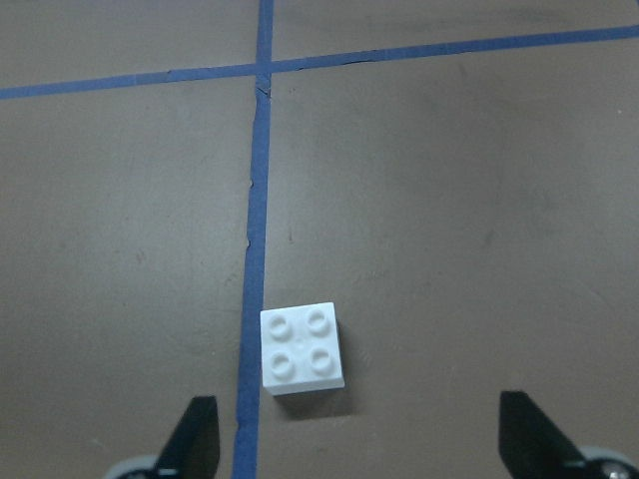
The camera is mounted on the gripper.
Is point (182, 241) nearer the camera than point (350, 68), or is it the reverse?
=> Looks like point (182, 241).
Work out whether point (588, 176) or the block at (301, 349) is the more distant one.
=> Point (588, 176) lies farther out.
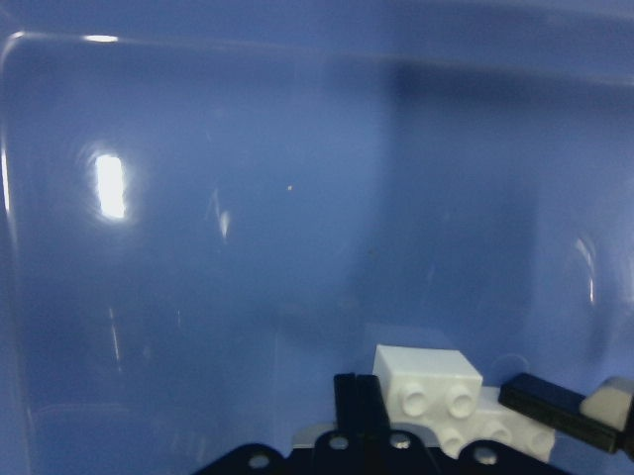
Is point (25, 188) nearer the camera than point (544, 297), or is it the reverse?
=> Looks like point (25, 188).
Work out whether point (493, 369) or the white blocks at (429, 380) is the more distant one.
=> Point (493, 369) lies farther out.
